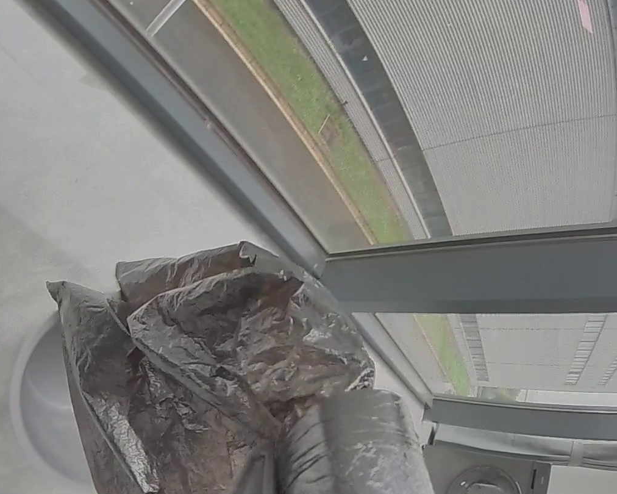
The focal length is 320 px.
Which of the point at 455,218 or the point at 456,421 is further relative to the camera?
the point at 456,421

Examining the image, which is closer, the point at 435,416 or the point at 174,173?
the point at 174,173

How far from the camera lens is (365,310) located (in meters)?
0.821

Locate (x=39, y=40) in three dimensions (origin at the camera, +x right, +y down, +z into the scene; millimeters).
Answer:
(-470, -396, 400)

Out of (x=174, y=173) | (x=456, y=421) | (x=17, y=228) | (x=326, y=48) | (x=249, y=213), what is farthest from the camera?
(x=456, y=421)

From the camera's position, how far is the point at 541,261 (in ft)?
1.975

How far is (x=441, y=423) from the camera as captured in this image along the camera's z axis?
1.756 meters

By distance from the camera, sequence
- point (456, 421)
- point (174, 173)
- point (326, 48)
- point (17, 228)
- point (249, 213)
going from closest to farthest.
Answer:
point (17, 228) → point (326, 48) → point (174, 173) → point (249, 213) → point (456, 421)

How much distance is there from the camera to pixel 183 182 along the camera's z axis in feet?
2.094

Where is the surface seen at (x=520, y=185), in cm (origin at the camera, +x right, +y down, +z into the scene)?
(41.7, -12.8, 56.3)

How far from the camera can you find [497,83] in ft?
1.413

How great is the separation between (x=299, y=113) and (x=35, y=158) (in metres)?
0.483

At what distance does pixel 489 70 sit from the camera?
420 mm

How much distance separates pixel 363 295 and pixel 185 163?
0.533 meters

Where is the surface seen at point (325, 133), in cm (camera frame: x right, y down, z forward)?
(3.7, -22.8, 62.8)

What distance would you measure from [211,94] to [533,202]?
694 mm

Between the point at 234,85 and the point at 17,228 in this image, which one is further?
the point at 234,85

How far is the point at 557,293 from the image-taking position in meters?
0.543

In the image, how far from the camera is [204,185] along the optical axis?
68.3 cm

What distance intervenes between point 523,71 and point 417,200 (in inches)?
13.56

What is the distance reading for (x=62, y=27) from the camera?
1.407 ft

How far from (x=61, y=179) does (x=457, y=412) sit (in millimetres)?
2192

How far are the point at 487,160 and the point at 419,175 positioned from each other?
13.8 centimetres
